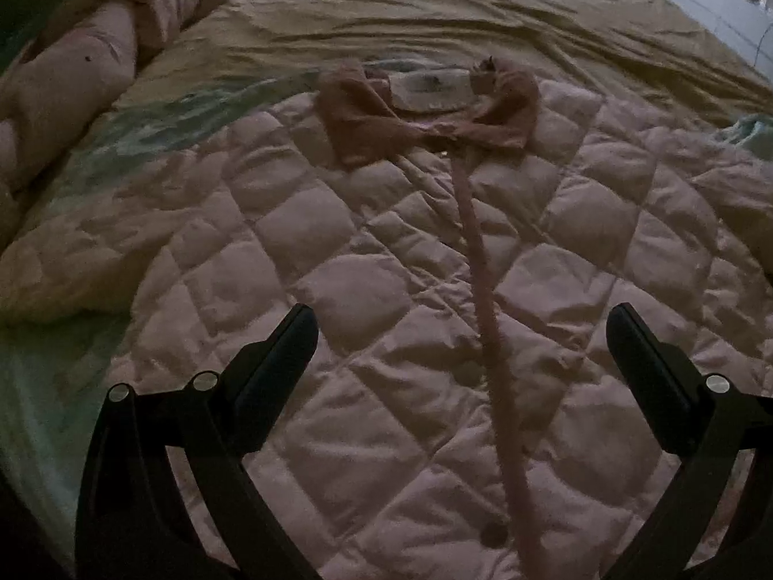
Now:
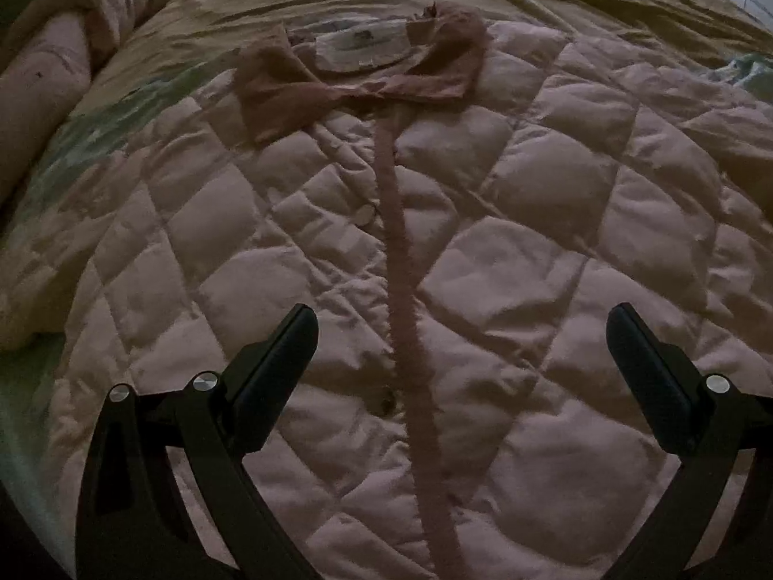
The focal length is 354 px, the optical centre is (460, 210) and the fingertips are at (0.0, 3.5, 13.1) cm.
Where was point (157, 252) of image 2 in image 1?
[248, 249]
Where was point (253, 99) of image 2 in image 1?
[340, 125]
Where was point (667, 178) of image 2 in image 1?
[676, 221]
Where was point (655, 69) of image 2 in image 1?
[671, 132]
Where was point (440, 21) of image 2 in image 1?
[500, 78]
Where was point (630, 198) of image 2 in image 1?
[648, 235]
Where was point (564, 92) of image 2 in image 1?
[600, 149]
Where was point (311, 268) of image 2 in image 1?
[408, 272]
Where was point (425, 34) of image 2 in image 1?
[486, 87]
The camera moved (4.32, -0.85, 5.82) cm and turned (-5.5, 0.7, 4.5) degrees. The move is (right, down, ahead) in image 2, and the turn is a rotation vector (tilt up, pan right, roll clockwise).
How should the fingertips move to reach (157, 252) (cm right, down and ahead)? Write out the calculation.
Match in image 1: (248, 249)
Lens distortion: too large to triangulate
Depth by eye ≈ 16.6 cm
Right of the camera ≈ -19.7 cm
Down from the camera ≈ 2.7 cm
From the fingertips = (right, down, depth) - fingertips = (-19.7, 2.7, 16.6) - (0.0, 3.5, 13.1) = (-19.7, -0.8, 3.5) cm
If I closed now, would that point be between the fingertips? no
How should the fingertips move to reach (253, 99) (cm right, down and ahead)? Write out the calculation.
Match in image 1: (340, 125)
Lens distortion: too large to triangulate
Depth by eye ≈ 24.0 cm
Right of the camera ≈ -16.6 cm
Down from the camera ≈ -9.0 cm
From the fingertips = (right, down, depth) - fingertips = (-16.6, -9.0, 24.0) - (0.0, 3.5, 13.1) = (-16.6, -12.5, 10.9) cm
If I closed now, would that point be between the fingertips? no
